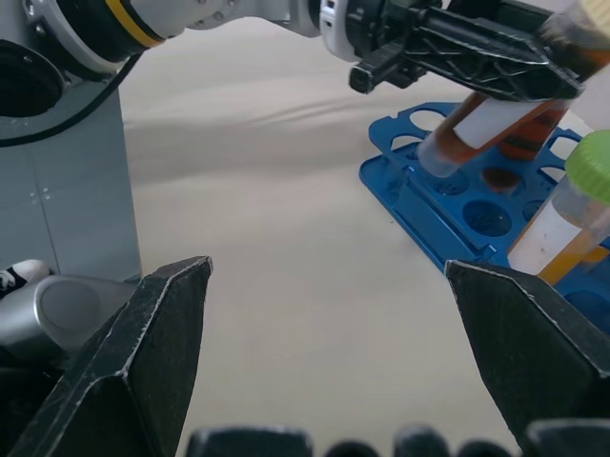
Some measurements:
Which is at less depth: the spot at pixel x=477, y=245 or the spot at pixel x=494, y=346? spot at pixel x=494, y=346
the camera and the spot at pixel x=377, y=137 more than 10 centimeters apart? Yes.
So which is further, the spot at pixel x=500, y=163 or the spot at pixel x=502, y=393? spot at pixel x=500, y=163
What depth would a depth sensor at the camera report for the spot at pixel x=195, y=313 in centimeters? 8.7
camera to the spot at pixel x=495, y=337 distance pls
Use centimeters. 7.9
